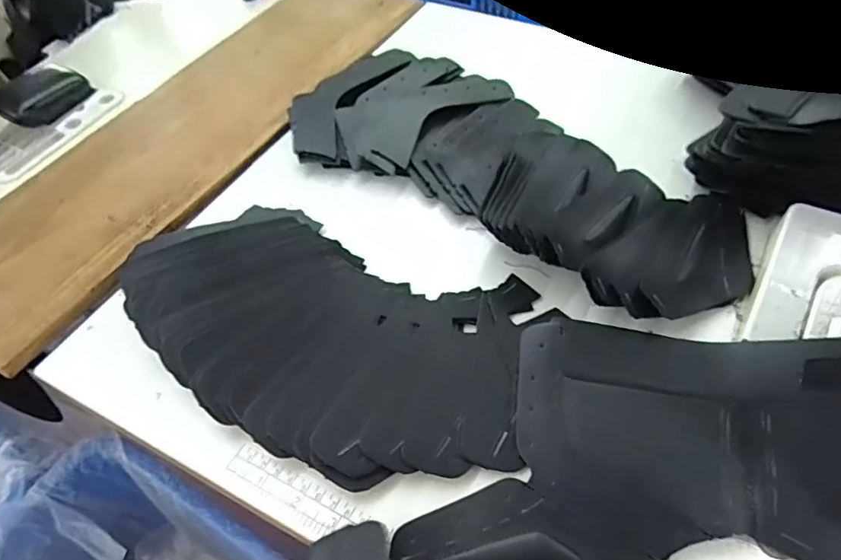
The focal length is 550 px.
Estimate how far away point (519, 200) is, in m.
0.42
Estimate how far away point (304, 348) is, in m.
0.34
